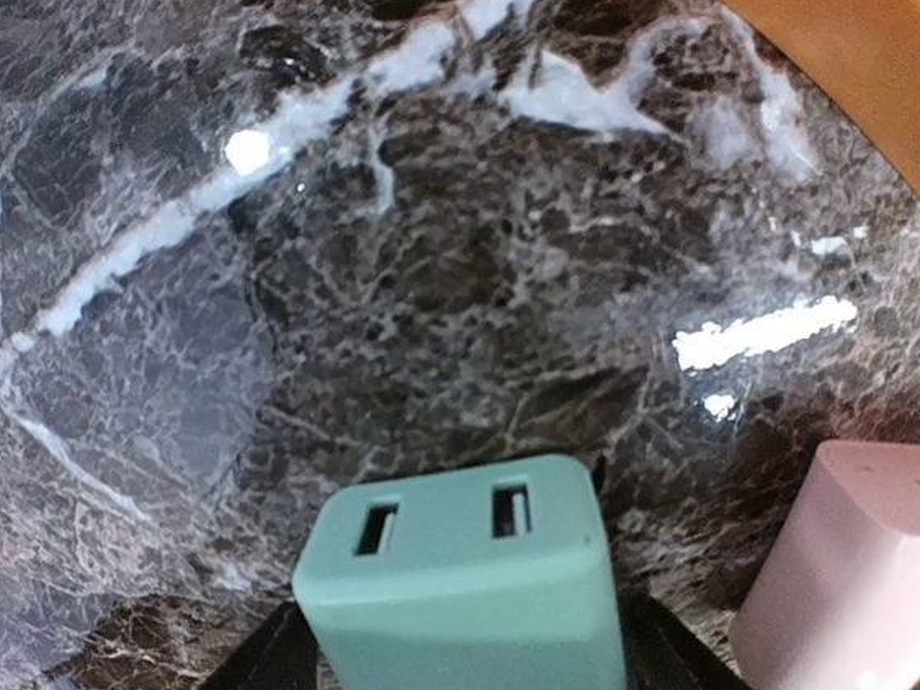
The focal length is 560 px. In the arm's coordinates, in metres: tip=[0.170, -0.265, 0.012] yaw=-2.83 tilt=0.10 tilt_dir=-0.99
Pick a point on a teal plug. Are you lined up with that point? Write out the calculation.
Teal plug: at (463, 577)
Where the gripper would land: (475, 622)
Error right in the picture ≈ 0.000 m
Error up in the picture ≈ 0.035 m
Picture right, in the arm's axes = (cos(yaw), sin(yaw)) = (cos(-2.83), sin(-2.83)) = (-0.952, -0.307)
Picture up, in the arm's axes = (-sin(yaw), cos(yaw)) = (0.307, -0.952)
Move = error right * picture right + error up * picture up = 0.000 * (-0.952, -0.307) + 0.035 * (0.307, -0.952) = (0.011, -0.033) m
Goal = tip + move = (0.170, -0.265) + (0.011, -0.033) = (0.181, -0.298) m
Length of the move = sqrt(0.011^2 + (-0.033)^2) = 0.035 m
Lined up (within 0.02 m)? 0.035 >= 0.02, so no
